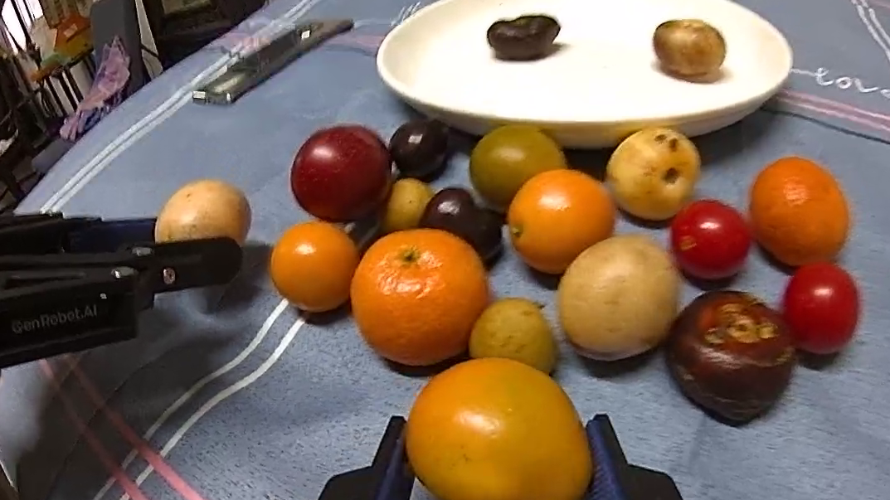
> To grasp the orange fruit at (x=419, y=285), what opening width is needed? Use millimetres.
40 mm
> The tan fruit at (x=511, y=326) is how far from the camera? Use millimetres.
147 mm
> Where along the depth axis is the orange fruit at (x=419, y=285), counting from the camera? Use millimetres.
149 mm
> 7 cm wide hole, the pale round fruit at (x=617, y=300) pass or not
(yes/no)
yes
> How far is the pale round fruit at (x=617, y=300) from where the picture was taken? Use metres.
0.139 m
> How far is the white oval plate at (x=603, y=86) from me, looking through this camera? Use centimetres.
27.6 cm
